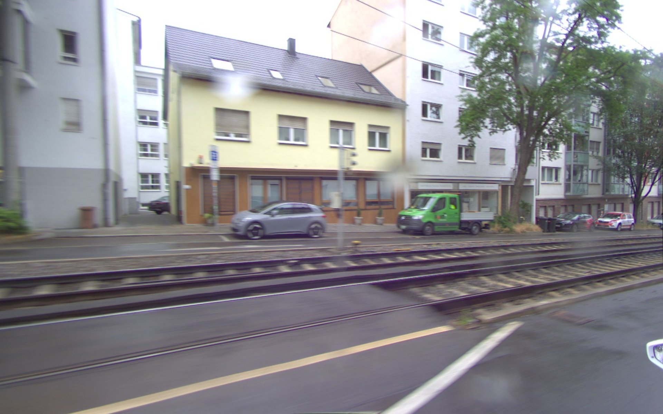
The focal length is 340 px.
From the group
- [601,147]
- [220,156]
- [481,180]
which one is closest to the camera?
[220,156]

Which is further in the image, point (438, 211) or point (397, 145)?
point (397, 145)

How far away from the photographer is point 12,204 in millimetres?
11387

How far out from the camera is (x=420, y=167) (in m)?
23.8

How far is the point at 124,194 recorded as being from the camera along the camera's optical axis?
26.3 m

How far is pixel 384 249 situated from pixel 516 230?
15839mm

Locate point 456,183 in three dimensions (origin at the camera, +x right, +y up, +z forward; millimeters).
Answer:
(9305, 1940, 25827)

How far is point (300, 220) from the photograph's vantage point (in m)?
14.9

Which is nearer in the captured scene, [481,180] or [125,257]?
[125,257]

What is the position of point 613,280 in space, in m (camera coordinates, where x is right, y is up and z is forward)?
(6.38, -1.55, 7.78)

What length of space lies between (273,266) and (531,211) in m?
30.1

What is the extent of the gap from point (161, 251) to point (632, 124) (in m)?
37.0

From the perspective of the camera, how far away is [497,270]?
8.58 m

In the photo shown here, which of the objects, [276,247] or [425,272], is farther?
[276,247]

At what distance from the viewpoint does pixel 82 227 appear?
1365 centimetres

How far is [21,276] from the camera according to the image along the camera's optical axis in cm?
605

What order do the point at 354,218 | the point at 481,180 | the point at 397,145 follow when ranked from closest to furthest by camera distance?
the point at 354,218 → the point at 397,145 → the point at 481,180

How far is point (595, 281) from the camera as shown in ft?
24.5

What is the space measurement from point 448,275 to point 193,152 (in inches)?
549

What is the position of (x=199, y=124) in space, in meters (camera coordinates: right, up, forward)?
(-6.72, 4.11, 16.97)

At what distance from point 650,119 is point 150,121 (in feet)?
161

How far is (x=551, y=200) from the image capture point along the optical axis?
3273cm

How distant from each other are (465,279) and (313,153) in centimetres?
1406
